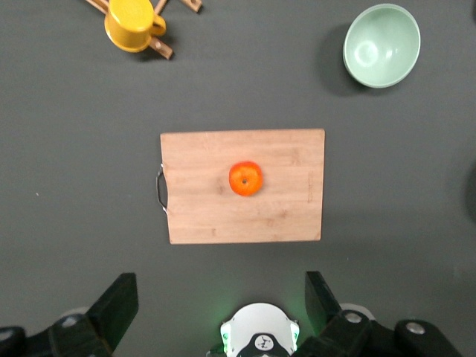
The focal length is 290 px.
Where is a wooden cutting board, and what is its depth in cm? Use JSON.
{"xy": [212, 212], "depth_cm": 61.4}
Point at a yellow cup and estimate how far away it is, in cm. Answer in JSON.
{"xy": [134, 26], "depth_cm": 44.2}
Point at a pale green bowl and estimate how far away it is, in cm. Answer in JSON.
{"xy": [381, 44], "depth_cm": 53.8}
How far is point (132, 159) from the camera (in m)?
0.600
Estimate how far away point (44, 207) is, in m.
0.621
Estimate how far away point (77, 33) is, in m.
0.544
